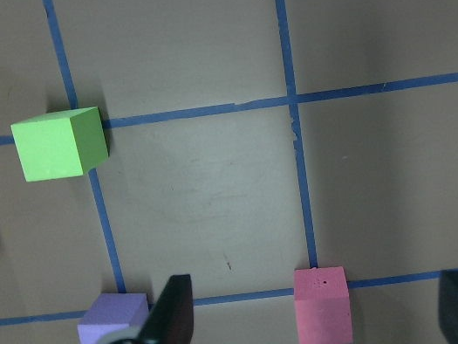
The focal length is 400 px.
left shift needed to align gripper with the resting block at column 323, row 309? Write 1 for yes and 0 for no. 0
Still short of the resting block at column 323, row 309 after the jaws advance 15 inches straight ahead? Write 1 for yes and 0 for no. 0
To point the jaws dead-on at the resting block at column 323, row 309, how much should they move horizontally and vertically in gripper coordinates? right 1.2 inches, down 6.4 inches
